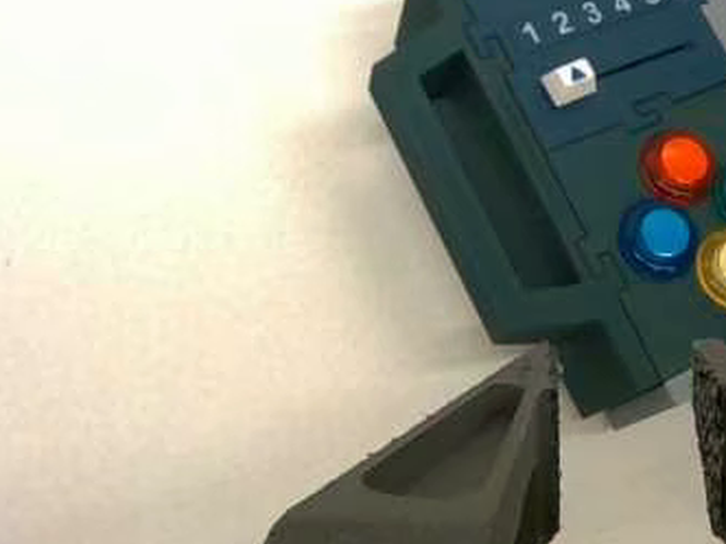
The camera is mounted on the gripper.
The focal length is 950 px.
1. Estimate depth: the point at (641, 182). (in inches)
Around 14.3 inches.
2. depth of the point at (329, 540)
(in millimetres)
Close to 82 millimetres.
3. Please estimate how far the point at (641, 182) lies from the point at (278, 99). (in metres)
Roughly 0.179 metres.
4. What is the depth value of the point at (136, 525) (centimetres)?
Approximately 40.1 centimetres.
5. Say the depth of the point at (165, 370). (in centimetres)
The camera is 41.8 centimetres from the point at (165, 370).
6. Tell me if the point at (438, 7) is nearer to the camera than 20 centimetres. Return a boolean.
false
